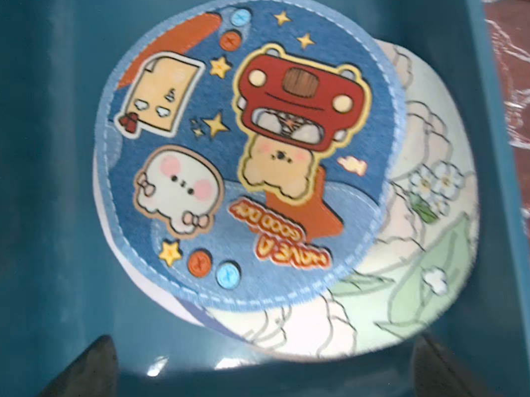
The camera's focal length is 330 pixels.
1. how far do my fingers have to go to hit the blue cartoon coaster located at (246, 150), each way
Answer in a sentence.
Head 0.4 inches left, 0.2 inches up and 4.3 inches forward.
2. Tell me how much farther the gripper must advance to line up with the pale floral coaster located at (422, 255). Tell me briefly.
2.8 inches.
3. Is the target, the pale floral coaster located at (422, 255), left or right of where the fingers are? Tell me briefly.
Confirmed: right.
